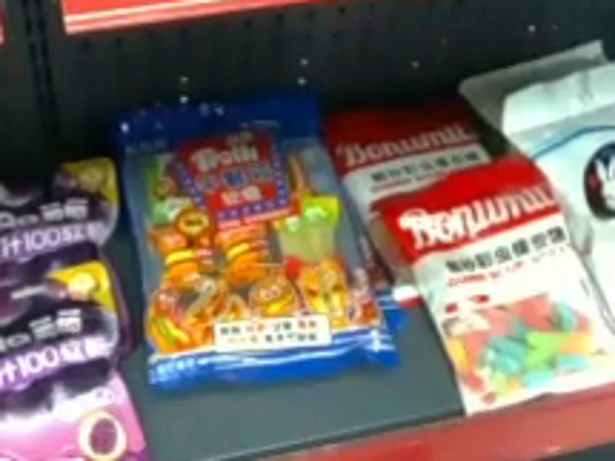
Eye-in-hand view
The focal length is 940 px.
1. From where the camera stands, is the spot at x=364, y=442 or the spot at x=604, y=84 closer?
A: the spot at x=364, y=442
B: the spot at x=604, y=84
A
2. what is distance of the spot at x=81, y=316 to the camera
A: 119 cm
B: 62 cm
B
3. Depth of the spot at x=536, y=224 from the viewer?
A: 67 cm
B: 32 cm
A
